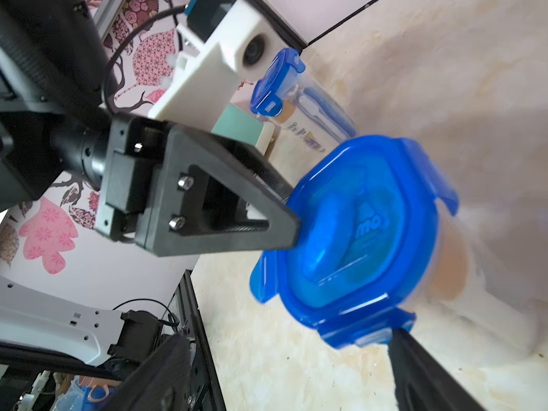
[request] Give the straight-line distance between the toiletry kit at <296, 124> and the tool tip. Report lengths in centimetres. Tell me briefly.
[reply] The straight-line distance between the gripper tips and the toiletry kit at <296, 124> is 29.5 cm.
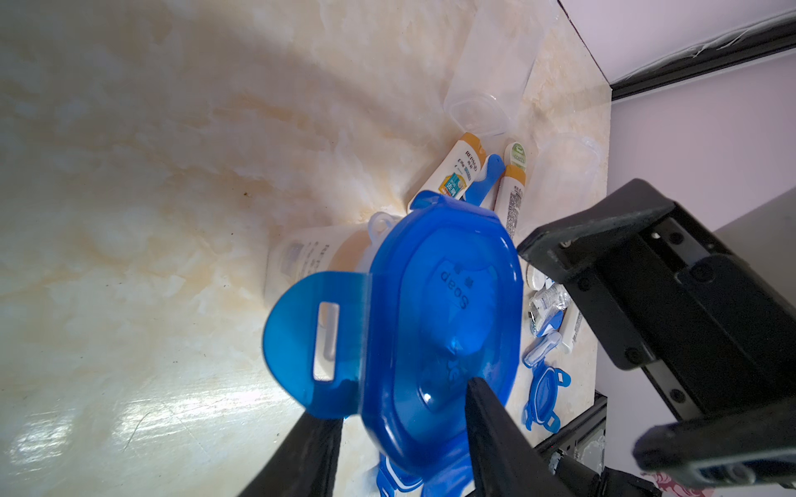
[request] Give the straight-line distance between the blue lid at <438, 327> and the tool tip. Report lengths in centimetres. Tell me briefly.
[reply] The straight-line distance between the gripper tips and the blue lid at <438, 327> is 2.6 cm.
